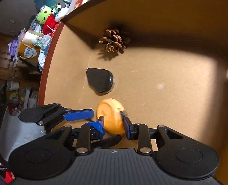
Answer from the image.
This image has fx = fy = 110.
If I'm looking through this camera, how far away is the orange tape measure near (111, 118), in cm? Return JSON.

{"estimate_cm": 15.0}

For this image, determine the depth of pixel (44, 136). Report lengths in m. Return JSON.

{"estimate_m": 0.061}

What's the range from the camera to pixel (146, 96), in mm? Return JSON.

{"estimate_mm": 169}

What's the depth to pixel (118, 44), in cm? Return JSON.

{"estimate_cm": 17.3}

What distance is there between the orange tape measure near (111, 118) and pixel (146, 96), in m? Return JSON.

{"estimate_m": 0.066}

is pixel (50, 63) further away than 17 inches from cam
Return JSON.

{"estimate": false}

